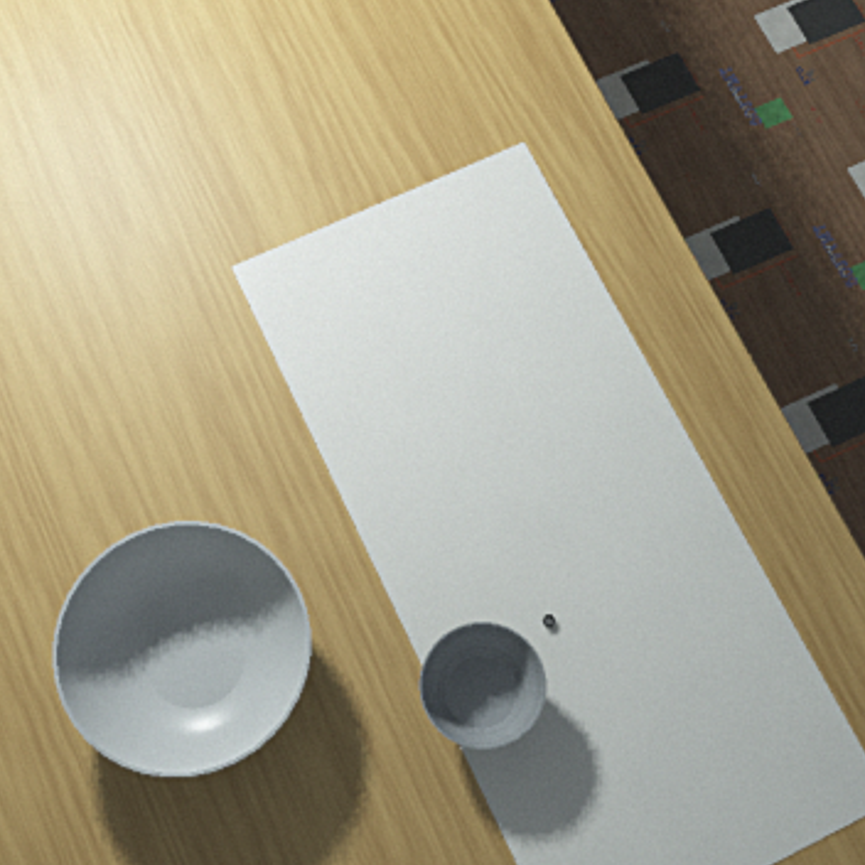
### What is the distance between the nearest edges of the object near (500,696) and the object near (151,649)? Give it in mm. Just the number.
87

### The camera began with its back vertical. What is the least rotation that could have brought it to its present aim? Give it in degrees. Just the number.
72

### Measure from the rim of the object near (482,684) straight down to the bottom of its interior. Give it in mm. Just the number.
42

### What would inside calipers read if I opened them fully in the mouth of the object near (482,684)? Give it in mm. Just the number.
96

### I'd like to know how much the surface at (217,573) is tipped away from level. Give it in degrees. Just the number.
41

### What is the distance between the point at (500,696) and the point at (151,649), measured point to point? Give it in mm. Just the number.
286

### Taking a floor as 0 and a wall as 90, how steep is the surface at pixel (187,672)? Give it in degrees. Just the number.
0

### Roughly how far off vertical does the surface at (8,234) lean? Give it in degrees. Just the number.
90

